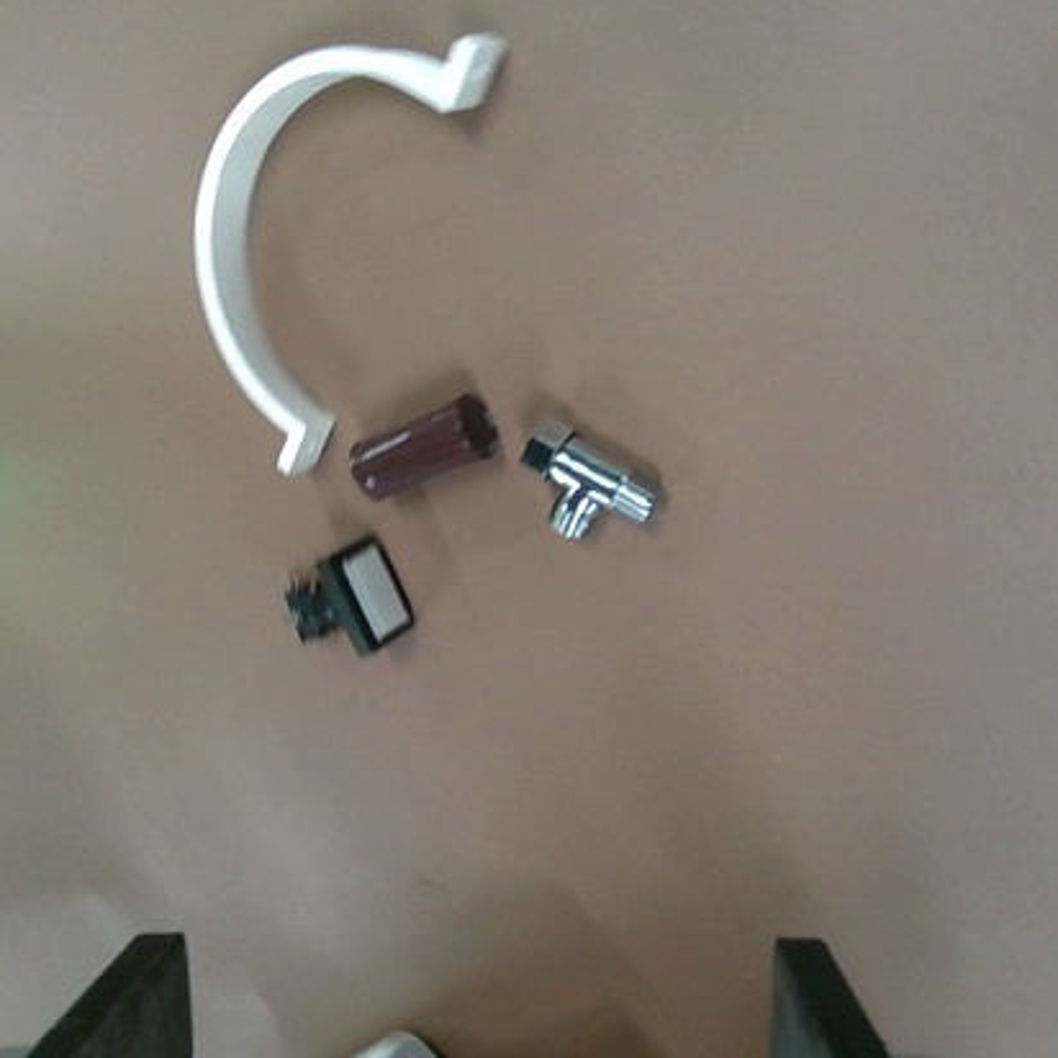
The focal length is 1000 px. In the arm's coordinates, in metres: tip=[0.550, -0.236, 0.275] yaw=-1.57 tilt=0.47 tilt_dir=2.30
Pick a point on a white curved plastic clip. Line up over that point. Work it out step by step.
White curved plastic clip: pixel (450, 86)
Where the gripper would land: (757, 516)
Error right in the picture ~ -0.119 m
Error up in the picture ~ 0.162 m
Picture right, in the arm's axes = (cos(yaw), sin(yaw)) = (cos(-1.57), sin(-1.57)) = (0.001, -1.000)
Picture up, in the arm's axes = (-sin(yaw), cos(yaw)) = (1.000, 0.001)
Move = error right * picture right + error up * picture up = -0.119 * (0.001, -1.000) + 0.162 * (1.000, 0.001) = (0.162, 0.119) m
Target = tip + move = (0.550, -0.236) + (0.162, 0.119) = (0.712, -0.117) m
Length of the move = sqrt(0.162**2 + 0.119**2) = 0.201 m
Lined up before the move (within 0.02 m)? 0.201 >= 0.02, so no
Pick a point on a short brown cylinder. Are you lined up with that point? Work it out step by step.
Short brown cylinder: pixel (458, 437)
Where the gripper would land: (757, 516)
Error right in the picture ~ -0.122 m
Error up in the picture ~ 0.030 m
Picture right, in the arm's axes = (cos(yaw), sin(yaw)) = (cos(-1.57), sin(-1.57)) = (0.001, -1.000)
Picture up, in the arm's axes = (-sin(yaw), cos(yaw)) = (1.000, 0.001)
Move = error right * picture right + error up * picture up = -0.122 * (0.001, -1.000) + 0.030 * (1.000, 0.001) = (0.030, 0.122) m
Target = tip + move = (0.550, -0.236) + (0.030, 0.122) = (0.580, -0.114) m
Length of the move = sqrt(0.030**2 + 0.122**2) = 0.126 m
Lined up (within 0.02 m)? 0.126 >= 0.02, so no
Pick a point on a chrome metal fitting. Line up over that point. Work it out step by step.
Chrome metal fitting: pixel (594, 478)
Where the gripper would land: (757, 516)
Error right in the picture ~ -0.065 m
Error up in the picture ~ 0.015 m
Picture right, in the arm's axes = (cos(yaw), sin(yaw)) = (cos(-1.57), sin(-1.57)) = (0.001, -1.000)
Picture up, in the arm's axes = (-sin(yaw), cos(yaw)) = (1.000, 0.001)
Move = error right * picture right + error up * picture up = -0.065 * (0.001, -1.000) + 0.015 * (1.000, 0.001) = (0.015, 0.065) m
Target = tip + move = (0.550, -0.236) + (0.015, 0.065) = (0.565, -0.171) m
Length of the move = sqrt(0.015**2 + 0.065**2) = 0.067 m
Lined up before the move (within 0.02 m)? 0.067 >= 0.02, so no
